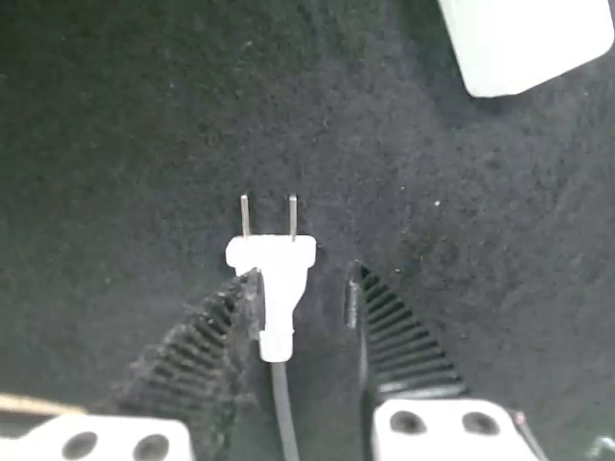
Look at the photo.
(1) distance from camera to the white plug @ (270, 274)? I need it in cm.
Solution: Roughly 11.7cm from the viewpoint.
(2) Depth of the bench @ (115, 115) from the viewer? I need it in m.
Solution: 0.110m from the camera.
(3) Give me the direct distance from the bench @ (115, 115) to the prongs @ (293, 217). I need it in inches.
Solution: Straight line: 2.1in.
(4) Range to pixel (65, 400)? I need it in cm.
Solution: Approximately 12.9cm.
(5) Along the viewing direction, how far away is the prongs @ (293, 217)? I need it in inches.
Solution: Looks like 4.9in.
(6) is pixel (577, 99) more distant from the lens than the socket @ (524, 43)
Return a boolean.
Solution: True
